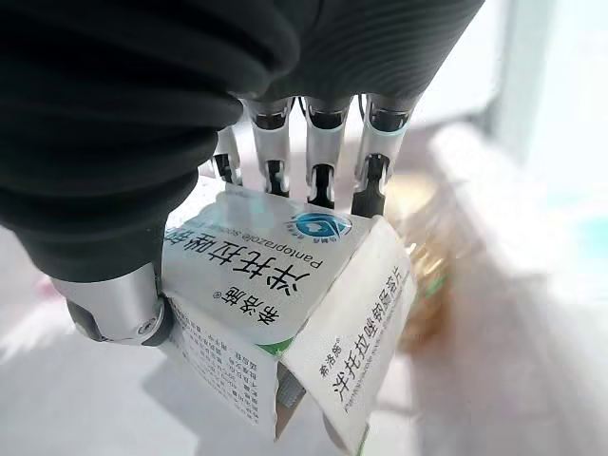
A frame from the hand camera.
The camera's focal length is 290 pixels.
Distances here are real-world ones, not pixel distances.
how far is it the spot at (467,127) to the spot at (72,335)
Roughly 33.3 centimeters
Give the depth of the spot at (467,39) relative to the camera.
Roughly 14.4 centimeters
does the spot at (72,335) sit further than 11 centimeters away from the lens
Yes
Of the spot at (62,323) and the spot at (467,127), which has the smaller depth?
The spot at (467,127)
For the log: distance between the spot at (62,323) and the spot at (467,39)?
Roughly 36.7 centimeters
